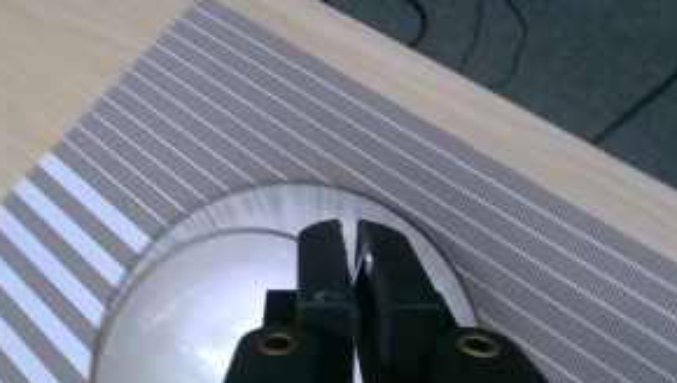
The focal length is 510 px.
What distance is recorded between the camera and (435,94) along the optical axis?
30.4cm

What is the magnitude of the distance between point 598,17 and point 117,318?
3.996 ft

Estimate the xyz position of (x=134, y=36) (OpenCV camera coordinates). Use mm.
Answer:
(-143, -108, 349)

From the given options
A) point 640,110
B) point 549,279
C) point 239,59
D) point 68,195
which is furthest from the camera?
point 640,110

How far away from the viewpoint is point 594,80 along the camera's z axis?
42.74 inches

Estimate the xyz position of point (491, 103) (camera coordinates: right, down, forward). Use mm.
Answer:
(85, -49, 298)

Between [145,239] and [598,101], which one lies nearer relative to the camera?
[145,239]

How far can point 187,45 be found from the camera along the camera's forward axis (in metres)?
0.340

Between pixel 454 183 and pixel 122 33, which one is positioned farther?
pixel 122 33

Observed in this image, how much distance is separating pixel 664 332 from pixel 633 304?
17 millimetres

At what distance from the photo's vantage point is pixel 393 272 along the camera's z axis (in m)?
0.084

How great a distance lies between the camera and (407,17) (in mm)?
1198

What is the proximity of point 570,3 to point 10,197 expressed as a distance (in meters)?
1.185

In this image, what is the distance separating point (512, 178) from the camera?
0.913 feet

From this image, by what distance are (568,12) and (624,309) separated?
3.514ft

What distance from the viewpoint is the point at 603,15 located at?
1145mm

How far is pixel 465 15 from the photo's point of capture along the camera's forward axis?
1182 mm

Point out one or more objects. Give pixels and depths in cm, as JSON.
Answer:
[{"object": "bowl", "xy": [187, 318], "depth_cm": 21.7}]
